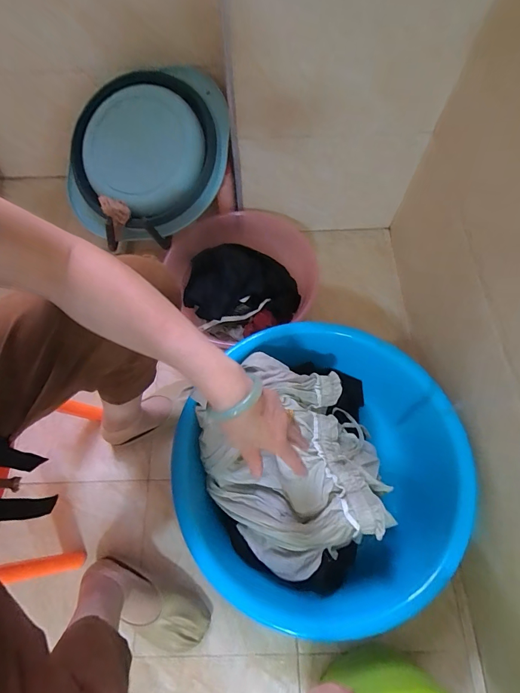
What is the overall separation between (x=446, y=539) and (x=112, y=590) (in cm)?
54.6

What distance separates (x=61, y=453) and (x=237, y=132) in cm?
76.4

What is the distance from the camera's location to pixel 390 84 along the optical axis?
65.5cm

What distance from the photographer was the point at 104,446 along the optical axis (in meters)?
0.768

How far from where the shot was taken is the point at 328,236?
95.1cm

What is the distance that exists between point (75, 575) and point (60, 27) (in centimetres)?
108.9

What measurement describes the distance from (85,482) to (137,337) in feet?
1.795

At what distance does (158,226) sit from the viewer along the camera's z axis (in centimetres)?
75.8

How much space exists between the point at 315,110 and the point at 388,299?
0.457m

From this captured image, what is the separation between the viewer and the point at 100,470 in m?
0.751

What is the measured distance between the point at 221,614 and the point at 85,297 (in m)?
0.631

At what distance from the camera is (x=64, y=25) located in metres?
0.702

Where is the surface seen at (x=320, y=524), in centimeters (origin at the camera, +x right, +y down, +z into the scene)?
(9.0, 26.5, 52.0)

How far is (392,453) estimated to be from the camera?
29.20 inches

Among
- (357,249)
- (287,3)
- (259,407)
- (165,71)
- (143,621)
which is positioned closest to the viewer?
(259,407)

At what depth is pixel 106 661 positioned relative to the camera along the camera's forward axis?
0.392 metres

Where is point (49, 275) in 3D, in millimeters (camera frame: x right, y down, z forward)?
(-193, -65, 321)

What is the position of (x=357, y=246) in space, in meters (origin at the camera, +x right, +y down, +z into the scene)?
(0.261, -0.269, 0.940)

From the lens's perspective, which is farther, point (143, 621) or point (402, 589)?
point (143, 621)

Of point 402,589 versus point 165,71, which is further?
point 165,71

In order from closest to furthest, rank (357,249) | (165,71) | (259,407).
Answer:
(259,407), (165,71), (357,249)

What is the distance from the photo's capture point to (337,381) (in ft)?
2.126

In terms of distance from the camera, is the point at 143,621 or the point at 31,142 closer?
the point at 143,621
